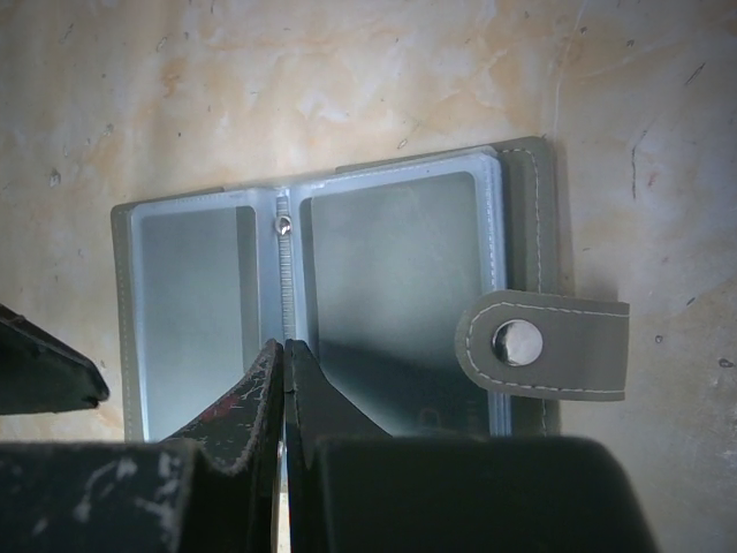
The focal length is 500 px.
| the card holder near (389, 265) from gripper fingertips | 3.9 centimetres |
